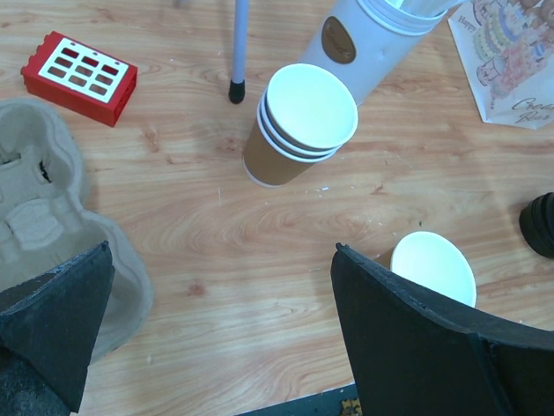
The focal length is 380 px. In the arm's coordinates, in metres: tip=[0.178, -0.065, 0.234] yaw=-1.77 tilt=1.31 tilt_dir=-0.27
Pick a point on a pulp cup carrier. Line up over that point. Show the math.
Pulp cup carrier: pixel (13, 188)
Spot straight below the gripper: (162, 322)
Error right in the image ≈ -0.138 m
Error up in the image ≈ 0.102 m
Image right, in the arm's axes = (cos(yaw), sin(yaw)) = (cos(-1.77), sin(-1.77)) = (-0.198, -0.980)
Image up, in the arm's axes = (-sin(yaw), cos(yaw)) = (0.980, -0.198)
Move = error right × image right + error up × image up = -0.138 × (-0.198, -0.980) + 0.102 × (0.980, -0.198) = (0.127, 0.115) m
Target = tip + move = (0.178, -0.065) + (0.127, 0.115) = (0.305, 0.050) m
Length of the move = √(0.127² + 0.115²) = 0.171 m
Already lined up (within 0.02 m)? 0.171 ≥ 0.02, so no
